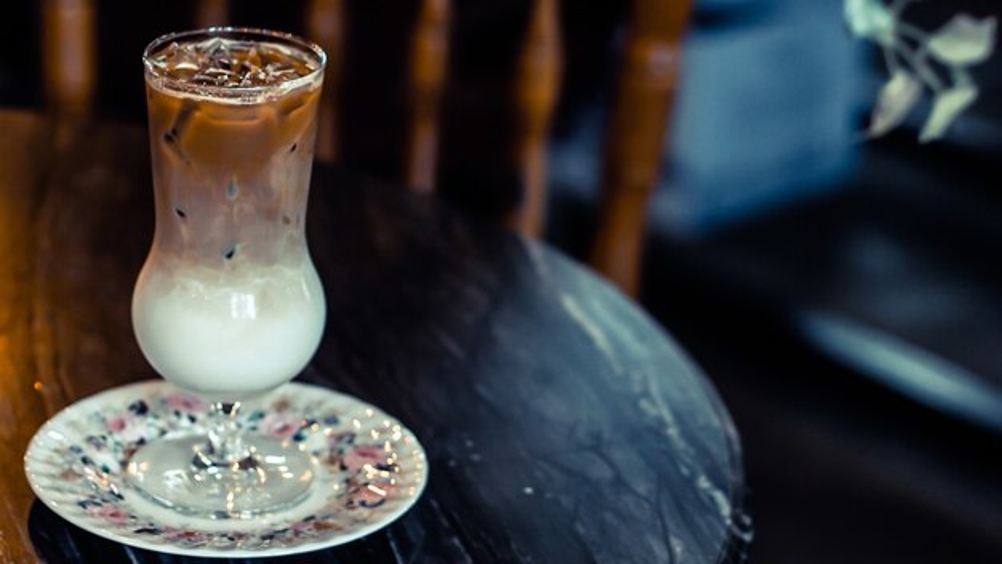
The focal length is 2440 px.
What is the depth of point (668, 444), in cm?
100.2
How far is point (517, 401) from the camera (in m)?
1.03
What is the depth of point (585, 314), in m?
1.11
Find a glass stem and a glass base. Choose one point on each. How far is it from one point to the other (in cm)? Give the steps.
Glass stem: at (226, 436), depth ≈ 95.7 cm
Glass base: at (221, 481), depth ≈ 94.0 cm
Offset across the image ≈ 1.6 cm
Depth offset = 95.7 − 94.0 = 1.7 cm
Total distance = √(offset across the image² + depth offset²) = √(1.6² + 1.7²) = 2.3 cm
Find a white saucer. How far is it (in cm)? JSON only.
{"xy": [290, 414], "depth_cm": 100.1}
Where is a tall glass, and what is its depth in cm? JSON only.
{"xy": [228, 260], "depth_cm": 92.8}
